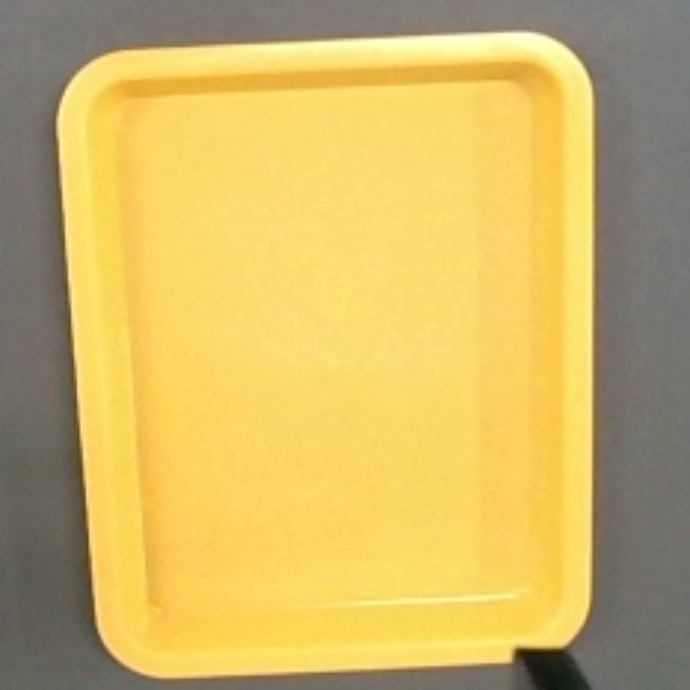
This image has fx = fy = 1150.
### What's the depth of the yellow tray in this frame? [meters] Just the number.
0.614

### Wider than 0.1 m? I mean the yellow tray. Reply YES or NO.
YES.

